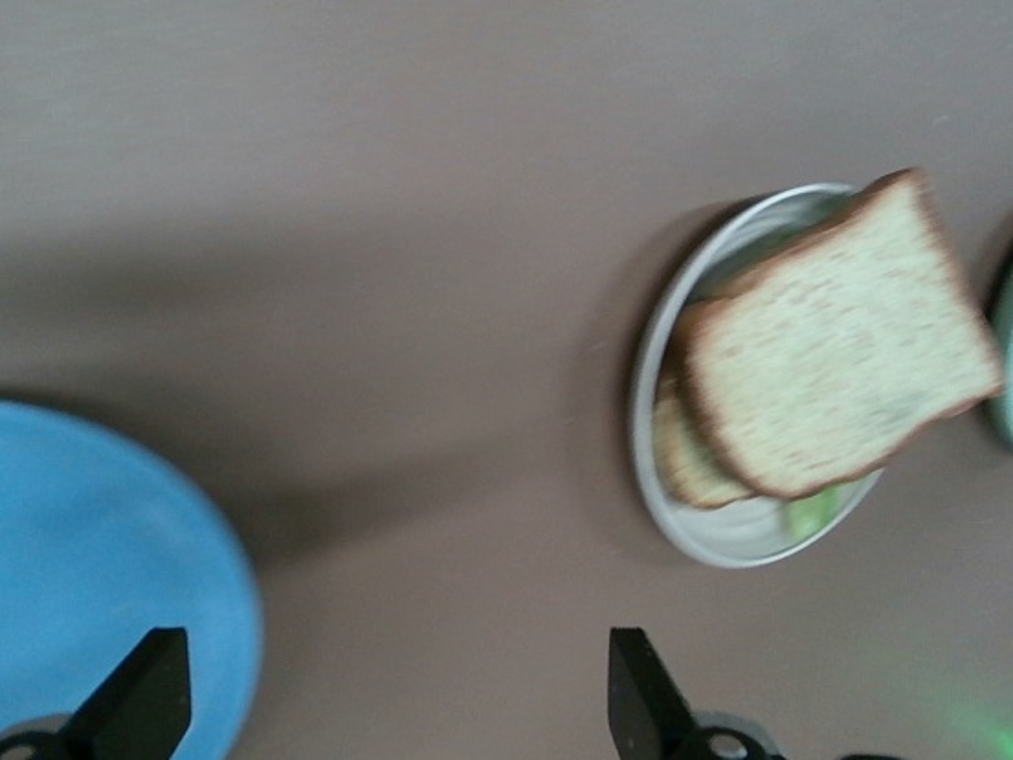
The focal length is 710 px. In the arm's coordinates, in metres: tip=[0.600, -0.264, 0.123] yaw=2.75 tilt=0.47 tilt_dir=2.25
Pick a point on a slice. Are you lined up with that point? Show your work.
Slice: at (850, 342)
Going straight down, the gripper lands at: (281, 441)
Error right in the image ≈ 0.261 m
Error up in the image ≈ 0.017 m
Image right, in the arm's axes = (cos(yaw), sin(yaw)) = (cos(2.75), sin(2.75)) = (-0.924, 0.382)
Image up, in the arm's axes = (-sin(yaw), cos(yaw)) = (-0.382, -0.924)
Move = error right × image right + error up × image up = 0.261 × (-0.924, 0.382) + 0.017 × (-0.382, -0.924) = (-0.248, 0.084) m
Goal = tip + move = (0.600, -0.264) + (-0.248, 0.084) = (0.352, -0.180) m
Length of the move = √((-0.248)² + 0.084²) = 0.262 m
Lined up (within 0.02 m)? 0.262 ≥ 0.02, so no
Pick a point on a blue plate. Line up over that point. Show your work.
Blue plate: at (26, 544)
Going straight down, the gripper lands at: (281, 441)
Error right in the image ≈ -0.092 m
Error up in the image ≈ -0.018 m
Image right, in the arm's axes = (cos(yaw), sin(yaw)) = (cos(2.75), sin(2.75)) = (-0.924, 0.382)
Image up, in the arm's axes = (-sin(yaw), cos(yaw)) = (-0.382, -0.924)
Move = error right × image right + error up × image up = -0.092 × (-0.924, 0.382) + (-0.018) × (-0.382, -0.924) = (0.092, -0.019) m
Goal = tip + move = (0.600, -0.264) + (0.092, -0.019) = (0.692, -0.283) m
Length of the move = √(0.092² + (-0.019)²) = 0.094 m
Lined up before moving (within 0.02 m)? 0.094 ≥ 0.02, so no
